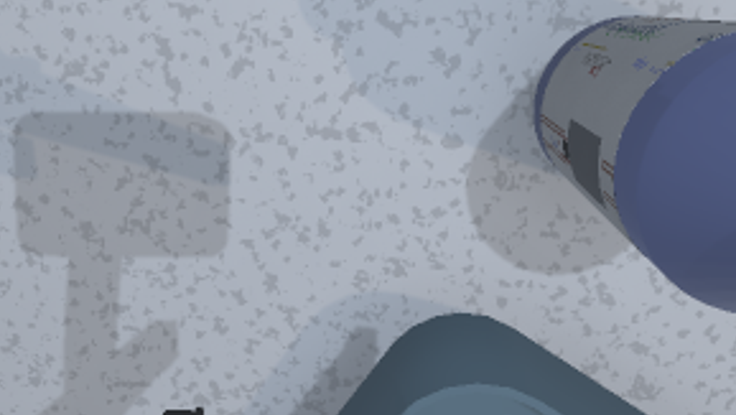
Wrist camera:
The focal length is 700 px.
- Calculate the distance from the point at [258, 255] to the point at [194, 77]. (in m)
= 0.080
- what depth is the point at [627, 179] at
(in m)
= 0.173
- From this vantage point, how far off is the point at [131, 126] (m)?
= 0.288
- the depth at the point at [194, 77] (m)?
= 0.282
- Compute the norm of the vector from the point at [627, 179] to the point at [166, 291]. (in m)
= 0.210
- How far is the point at [131, 126] away from the point at [314, 385] (m)?
= 0.142
